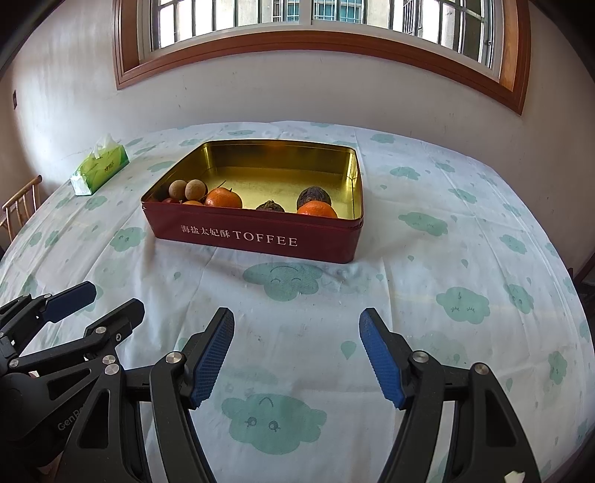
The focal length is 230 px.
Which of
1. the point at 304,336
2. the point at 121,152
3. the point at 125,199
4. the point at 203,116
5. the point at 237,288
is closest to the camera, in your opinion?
the point at 304,336

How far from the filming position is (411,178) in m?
0.348

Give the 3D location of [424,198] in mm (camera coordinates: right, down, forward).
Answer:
(196, -83, 304)

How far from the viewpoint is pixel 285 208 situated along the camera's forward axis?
0.901 feet

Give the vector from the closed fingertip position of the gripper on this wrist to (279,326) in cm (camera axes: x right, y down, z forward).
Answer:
(-1.4, 2.1, 4.2)

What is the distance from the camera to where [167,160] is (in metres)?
0.394

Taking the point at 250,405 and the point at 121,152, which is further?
the point at 121,152

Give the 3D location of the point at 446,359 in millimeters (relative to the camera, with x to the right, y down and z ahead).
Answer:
(125, 89, 145)

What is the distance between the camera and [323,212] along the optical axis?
20.8 centimetres

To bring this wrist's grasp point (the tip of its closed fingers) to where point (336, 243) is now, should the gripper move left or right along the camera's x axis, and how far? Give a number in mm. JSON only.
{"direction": "right", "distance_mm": 34}

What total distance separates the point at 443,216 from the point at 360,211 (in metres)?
0.174

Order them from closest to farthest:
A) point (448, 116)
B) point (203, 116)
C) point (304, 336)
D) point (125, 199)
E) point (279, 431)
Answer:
point (279, 431) < point (304, 336) < point (125, 199) < point (448, 116) < point (203, 116)

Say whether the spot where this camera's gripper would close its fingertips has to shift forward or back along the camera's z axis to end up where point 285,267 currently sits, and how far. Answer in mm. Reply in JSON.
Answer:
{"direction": "forward", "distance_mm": 82}

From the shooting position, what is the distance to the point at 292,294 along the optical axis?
19.2 cm

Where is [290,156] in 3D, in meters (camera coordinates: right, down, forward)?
(-0.009, -0.144, 0.325)

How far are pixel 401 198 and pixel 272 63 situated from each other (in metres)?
0.574

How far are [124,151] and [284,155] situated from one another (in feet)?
1.313

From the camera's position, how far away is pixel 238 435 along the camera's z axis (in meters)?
0.112

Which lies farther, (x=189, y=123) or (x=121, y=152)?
(x=189, y=123)

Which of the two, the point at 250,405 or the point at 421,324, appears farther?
the point at 421,324

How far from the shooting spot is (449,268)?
0.211 m

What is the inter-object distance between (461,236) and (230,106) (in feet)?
2.428

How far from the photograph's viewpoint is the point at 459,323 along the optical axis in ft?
0.546

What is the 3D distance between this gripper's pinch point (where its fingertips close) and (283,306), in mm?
56

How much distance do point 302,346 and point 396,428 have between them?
0.317 ft

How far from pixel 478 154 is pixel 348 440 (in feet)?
2.878

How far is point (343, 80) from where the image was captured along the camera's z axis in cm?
51.7
